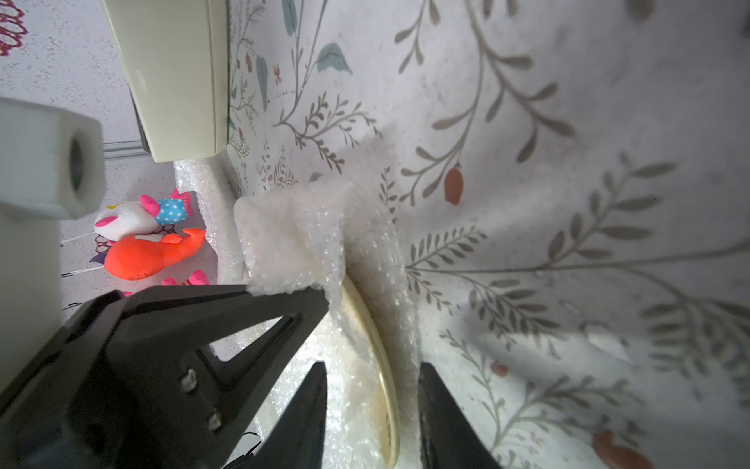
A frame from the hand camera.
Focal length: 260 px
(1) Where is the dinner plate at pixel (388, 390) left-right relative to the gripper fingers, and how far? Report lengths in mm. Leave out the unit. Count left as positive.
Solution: -7
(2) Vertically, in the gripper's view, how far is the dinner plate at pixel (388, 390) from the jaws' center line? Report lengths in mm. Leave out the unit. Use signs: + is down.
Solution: +33
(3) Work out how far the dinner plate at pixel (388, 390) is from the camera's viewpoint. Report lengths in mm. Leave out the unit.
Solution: 126
